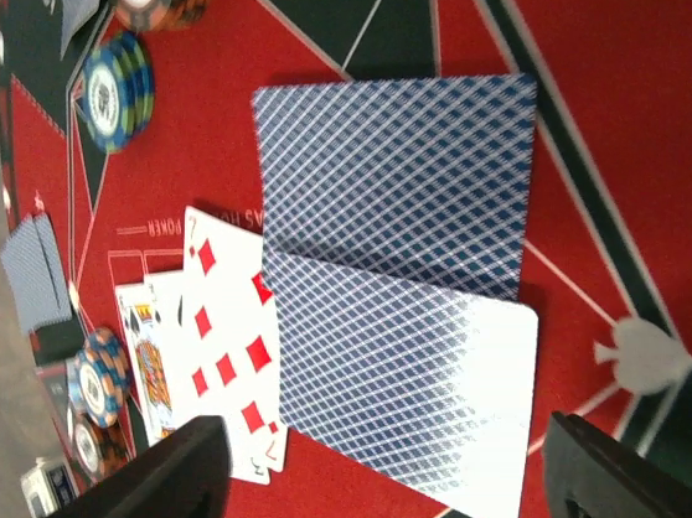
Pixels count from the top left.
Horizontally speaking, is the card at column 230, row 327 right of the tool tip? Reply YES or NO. NO.
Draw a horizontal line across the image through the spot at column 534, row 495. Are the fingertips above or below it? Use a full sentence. The fingertips appear above the spot at column 534, row 495 in the image.
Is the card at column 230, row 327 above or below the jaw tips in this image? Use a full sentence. The card at column 230, row 327 appears above the jaw tips in the image.
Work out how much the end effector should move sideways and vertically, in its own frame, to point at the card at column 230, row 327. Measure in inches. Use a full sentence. The in-plane displacement from the gripper axis to the card at column 230, row 327 amounts to 2.2in to the left and 0.9in down.
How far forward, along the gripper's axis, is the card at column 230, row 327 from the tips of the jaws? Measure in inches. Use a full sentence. The forward distance from the fingertips along the gripper's pointing direction to the card at column 230, row 327 is 3.1in.
